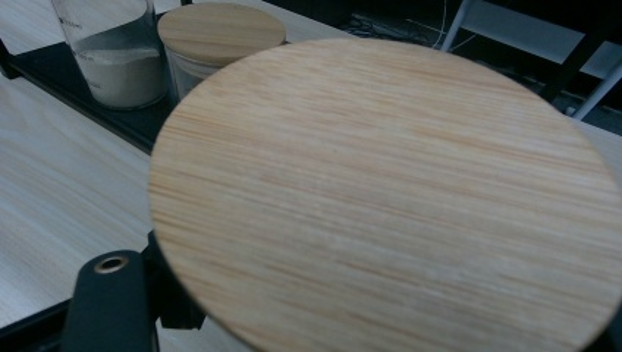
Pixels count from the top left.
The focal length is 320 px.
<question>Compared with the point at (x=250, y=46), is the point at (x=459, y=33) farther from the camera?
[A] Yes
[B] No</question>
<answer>[A]</answer>
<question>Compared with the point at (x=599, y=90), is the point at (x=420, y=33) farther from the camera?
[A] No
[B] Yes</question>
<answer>[B]</answer>
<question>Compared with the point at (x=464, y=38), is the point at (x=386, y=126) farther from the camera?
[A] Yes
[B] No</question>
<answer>[B]</answer>
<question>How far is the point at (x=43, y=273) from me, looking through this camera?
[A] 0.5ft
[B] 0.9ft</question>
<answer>[A]</answer>
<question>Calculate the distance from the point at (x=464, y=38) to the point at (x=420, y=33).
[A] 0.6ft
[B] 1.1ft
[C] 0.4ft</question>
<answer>[B]</answer>
